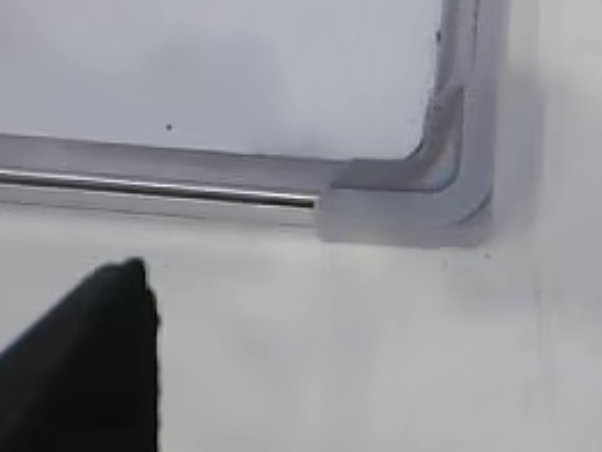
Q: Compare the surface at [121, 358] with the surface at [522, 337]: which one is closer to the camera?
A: surface at [121, 358]
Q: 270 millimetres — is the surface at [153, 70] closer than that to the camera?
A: No
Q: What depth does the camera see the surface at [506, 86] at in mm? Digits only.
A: 336
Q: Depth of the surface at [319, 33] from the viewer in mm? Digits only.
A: 345
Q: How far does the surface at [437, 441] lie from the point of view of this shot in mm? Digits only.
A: 302
